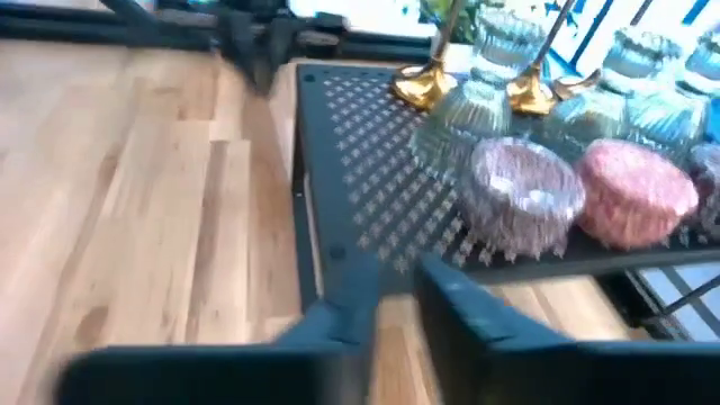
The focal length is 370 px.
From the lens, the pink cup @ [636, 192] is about 191 millimeters away.
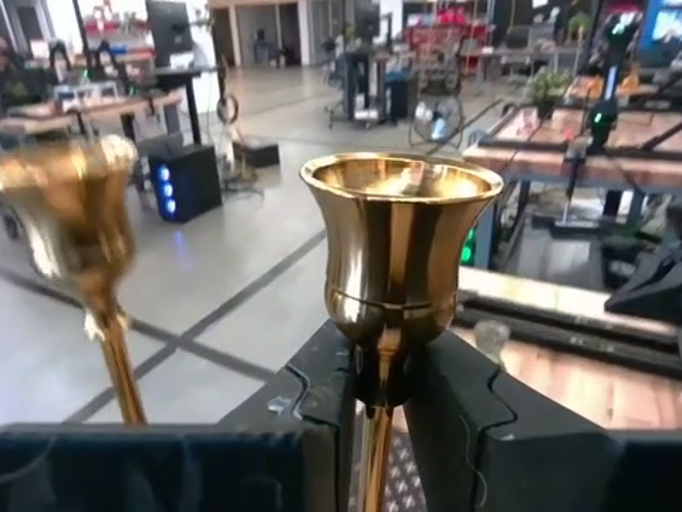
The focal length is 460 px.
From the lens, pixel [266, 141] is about 5176 millimeters away.
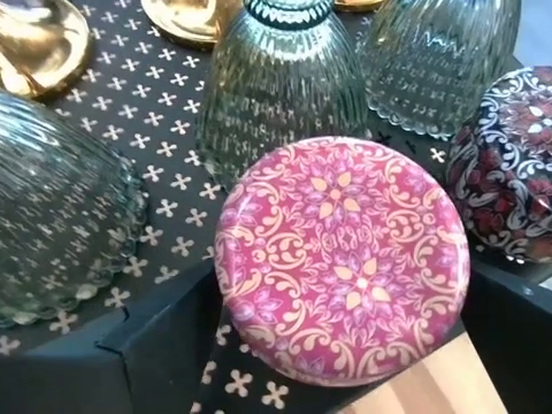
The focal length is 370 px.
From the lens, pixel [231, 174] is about 134 millimeters away.
